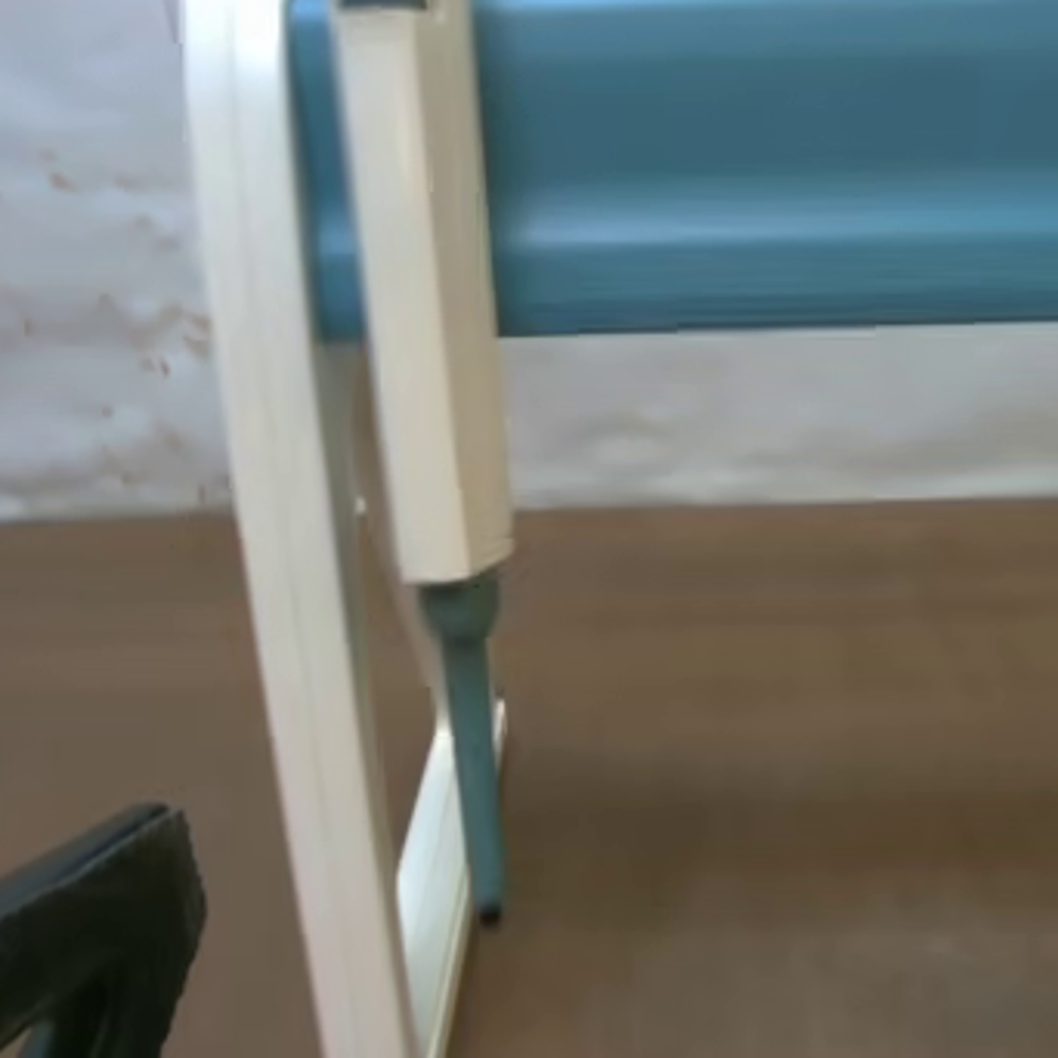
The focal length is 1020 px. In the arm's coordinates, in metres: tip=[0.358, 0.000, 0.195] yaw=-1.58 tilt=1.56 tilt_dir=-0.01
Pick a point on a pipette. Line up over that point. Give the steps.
Pipette: at (431, 348)
Where the gripper would land: below the image
Offset right in the image ≈ -0.047 m
Offset up in the image ≈ 0.110 m
Image right, in the arm's axes = (cos(yaw), sin(yaw)) = (cos(-1.58), sin(-1.58)) = (-0.009, -1.000)
Image up, in the arm's axes = (-sin(yaw), cos(yaw)) = (1.000, -0.009)
Move = offset right * image right + offset up * image up = -0.047 * (-0.009, -1.000) + 0.110 * (1.000, -0.009) = (0.110, 0.046) m
New position = tip + move = (0.358, 0.000) + (0.110, 0.046) = (0.468, 0.046) m
Length of the move = sqrt(0.110^2 + 0.046^2) = 0.119 m
Lined up to begin with (within 0.02 m)? 0.119 >= 0.02, so no
